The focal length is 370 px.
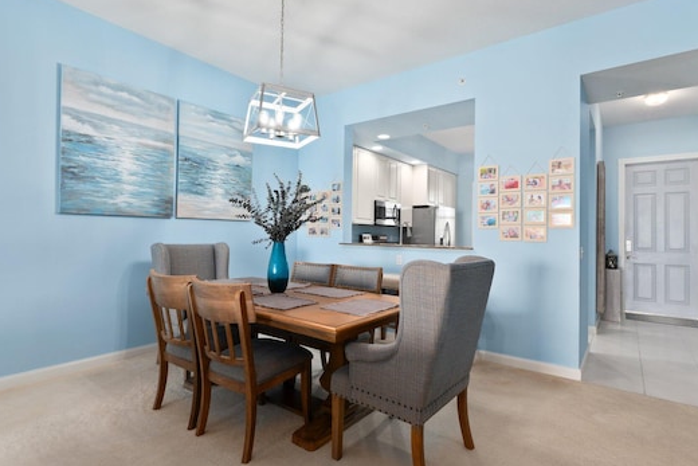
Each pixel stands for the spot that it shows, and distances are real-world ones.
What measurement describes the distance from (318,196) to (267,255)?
956mm

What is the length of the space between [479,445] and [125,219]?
10.5 ft

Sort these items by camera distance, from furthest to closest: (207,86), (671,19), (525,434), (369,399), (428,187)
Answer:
(428,187)
(207,86)
(671,19)
(525,434)
(369,399)

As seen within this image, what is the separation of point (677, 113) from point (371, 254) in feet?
14.8

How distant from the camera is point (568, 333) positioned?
293cm

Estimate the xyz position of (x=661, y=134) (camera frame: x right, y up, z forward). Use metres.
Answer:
(4.36, 1.37, 5.04)

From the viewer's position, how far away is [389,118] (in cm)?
410

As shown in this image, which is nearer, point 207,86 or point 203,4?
point 203,4

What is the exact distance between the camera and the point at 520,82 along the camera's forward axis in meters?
3.19

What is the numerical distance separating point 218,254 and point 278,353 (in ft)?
5.70

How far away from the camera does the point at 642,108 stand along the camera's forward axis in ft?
15.0

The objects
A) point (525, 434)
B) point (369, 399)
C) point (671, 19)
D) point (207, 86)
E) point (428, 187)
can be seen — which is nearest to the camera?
point (369, 399)

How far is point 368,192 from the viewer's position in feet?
17.8

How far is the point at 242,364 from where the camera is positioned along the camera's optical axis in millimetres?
1812

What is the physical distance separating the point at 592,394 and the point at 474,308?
1675 millimetres

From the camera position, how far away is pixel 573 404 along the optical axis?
2.44 m

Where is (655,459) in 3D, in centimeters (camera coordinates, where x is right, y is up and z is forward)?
(154, -114, 183)

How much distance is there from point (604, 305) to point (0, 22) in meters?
6.66

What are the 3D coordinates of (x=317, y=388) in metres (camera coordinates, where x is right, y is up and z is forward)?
(-0.22, -1.11, 2.67)

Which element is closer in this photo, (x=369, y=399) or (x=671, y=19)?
(x=369, y=399)

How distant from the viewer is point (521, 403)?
245 cm

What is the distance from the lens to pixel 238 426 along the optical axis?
2.15 m

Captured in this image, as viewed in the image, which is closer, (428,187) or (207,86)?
(207,86)
